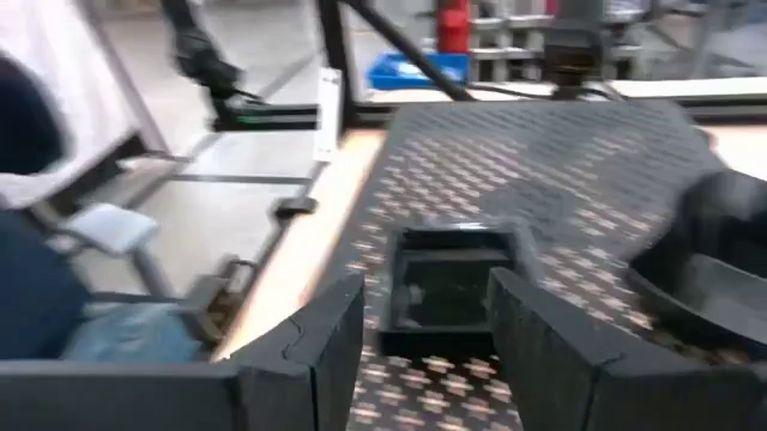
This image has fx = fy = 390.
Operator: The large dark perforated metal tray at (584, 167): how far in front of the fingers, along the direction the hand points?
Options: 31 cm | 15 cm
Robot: 15 cm
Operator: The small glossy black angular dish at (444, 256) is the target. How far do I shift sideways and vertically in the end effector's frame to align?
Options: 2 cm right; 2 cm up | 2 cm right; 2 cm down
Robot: 2 cm right; 2 cm down
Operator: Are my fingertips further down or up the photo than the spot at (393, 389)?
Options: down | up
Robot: up
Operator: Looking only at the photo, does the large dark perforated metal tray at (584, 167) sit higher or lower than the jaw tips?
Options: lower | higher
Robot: higher
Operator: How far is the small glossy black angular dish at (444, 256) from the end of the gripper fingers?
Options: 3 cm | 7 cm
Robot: 7 cm
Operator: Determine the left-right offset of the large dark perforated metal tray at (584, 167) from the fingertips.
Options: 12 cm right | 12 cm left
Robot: 12 cm right
